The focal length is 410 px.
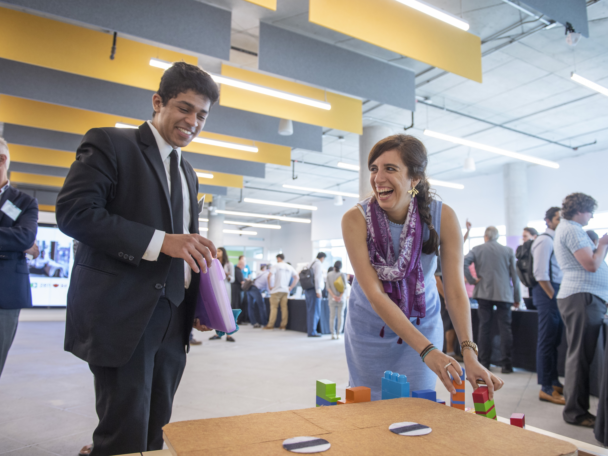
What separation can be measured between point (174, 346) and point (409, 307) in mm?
711

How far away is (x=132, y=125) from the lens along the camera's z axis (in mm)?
7195

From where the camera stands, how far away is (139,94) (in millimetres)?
6390

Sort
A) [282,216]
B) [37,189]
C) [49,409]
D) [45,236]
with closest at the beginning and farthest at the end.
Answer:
[49,409], [45,236], [37,189], [282,216]

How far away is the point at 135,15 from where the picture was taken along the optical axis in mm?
4203

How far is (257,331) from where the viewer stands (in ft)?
27.7

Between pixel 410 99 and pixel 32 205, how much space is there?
5.26 metres

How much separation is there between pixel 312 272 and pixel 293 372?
10.4ft

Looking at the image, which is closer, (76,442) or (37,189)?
(76,442)

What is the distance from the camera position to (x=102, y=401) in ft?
3.26

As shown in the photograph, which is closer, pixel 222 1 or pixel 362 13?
pixel 362 13

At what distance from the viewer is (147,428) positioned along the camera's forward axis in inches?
40.2

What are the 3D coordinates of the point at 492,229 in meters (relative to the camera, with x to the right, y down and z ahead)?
(2.17, 0.02, 4.73)

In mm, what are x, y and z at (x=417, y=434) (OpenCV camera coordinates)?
(194, 352, 702)

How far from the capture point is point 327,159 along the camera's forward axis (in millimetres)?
11162

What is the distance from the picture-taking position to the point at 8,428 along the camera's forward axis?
254cm

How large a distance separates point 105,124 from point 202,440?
767 centimetres

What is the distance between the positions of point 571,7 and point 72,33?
5613 millimetres

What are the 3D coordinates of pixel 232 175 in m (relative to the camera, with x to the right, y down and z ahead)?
(-1.84, -1.34, 10.68)

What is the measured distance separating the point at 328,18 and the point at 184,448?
3854 millimetres

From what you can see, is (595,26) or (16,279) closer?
(16,279)

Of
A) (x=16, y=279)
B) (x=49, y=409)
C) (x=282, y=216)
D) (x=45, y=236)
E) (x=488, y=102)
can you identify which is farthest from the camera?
(x=282, y=216)

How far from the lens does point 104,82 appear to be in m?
6.08
